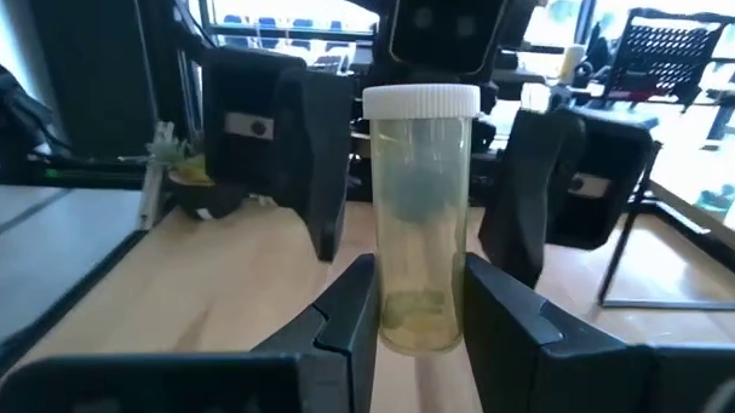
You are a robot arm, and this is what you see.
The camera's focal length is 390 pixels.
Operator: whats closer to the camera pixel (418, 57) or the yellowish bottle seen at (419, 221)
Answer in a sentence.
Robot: Of pixel (418, 57) and the yellowish bottle seen at (419, 221), the one in front from the camera's view is the yellowish bottle seen at (419, 221).
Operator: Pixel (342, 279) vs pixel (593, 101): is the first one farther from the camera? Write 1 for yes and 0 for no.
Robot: 0
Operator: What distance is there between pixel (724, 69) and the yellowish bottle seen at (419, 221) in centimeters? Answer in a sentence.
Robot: The 3D distance between pixel (724, 69) and the yellowish bottle seen at (419, 221) comes to 456.9 cm.
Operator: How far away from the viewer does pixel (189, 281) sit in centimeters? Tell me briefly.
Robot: The camera is separated from pixel (189, 281) by 41.0 cm.
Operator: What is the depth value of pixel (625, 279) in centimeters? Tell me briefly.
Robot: The scene depth at pixel (625, 279) is 44.1 cm.
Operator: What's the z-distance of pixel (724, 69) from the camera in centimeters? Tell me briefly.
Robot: The depth of pixel (724, 69) is 323.4 cm.
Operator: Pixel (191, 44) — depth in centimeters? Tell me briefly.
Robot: In camera coordinates, pixel (191, 44) has a depth of 49.7 cm.
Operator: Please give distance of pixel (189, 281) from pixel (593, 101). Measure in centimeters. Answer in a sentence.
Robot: Measured in 3D, the distance from pixel (189, 281) to pixel (593, 101) is 220.8 cm.
